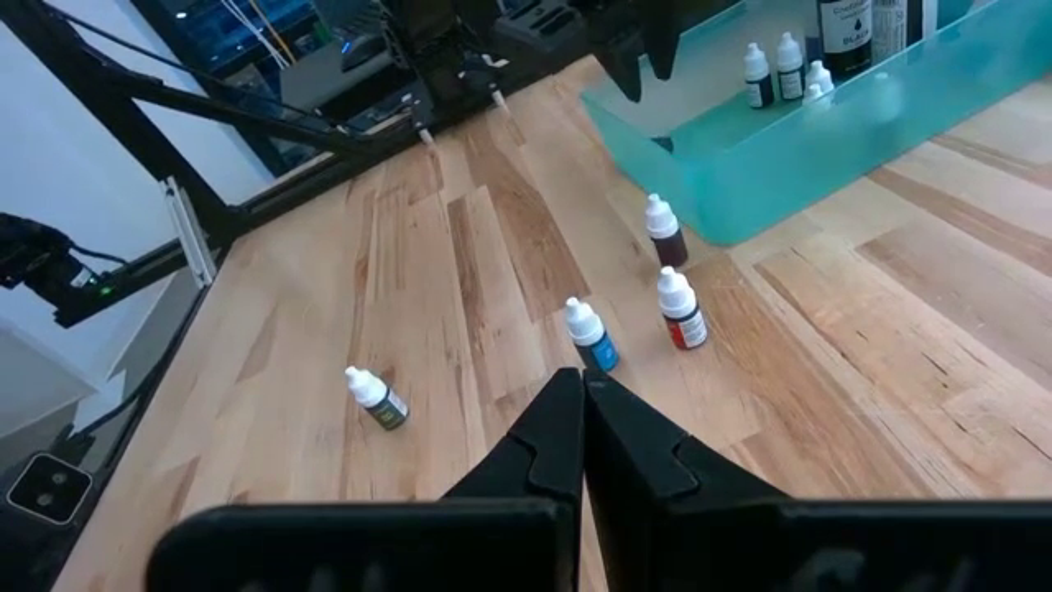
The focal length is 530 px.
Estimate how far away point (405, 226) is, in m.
0.540
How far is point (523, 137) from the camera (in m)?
0.584
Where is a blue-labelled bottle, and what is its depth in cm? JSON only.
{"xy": [589, 336], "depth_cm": 27.4}
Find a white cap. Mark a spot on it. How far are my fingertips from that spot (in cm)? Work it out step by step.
Where the fingertips would meet: at (587, 388), depth ≈ 10.9 cm
White cap: at (678, 296), depth ≈ 26.1 cm
Forward = object depth − fingertip depth = 26.1 − 10.9 = 15.2 cm
Right of the fingertips ≈ 5.9 cm
Down from the fingertips ≈ -1.9 cm
Straight-line distance = √(forward² + right² + down²) = √(15.2² + 5.9² + (-1.9)²) = 16.4 cm
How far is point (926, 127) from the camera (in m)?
0.312
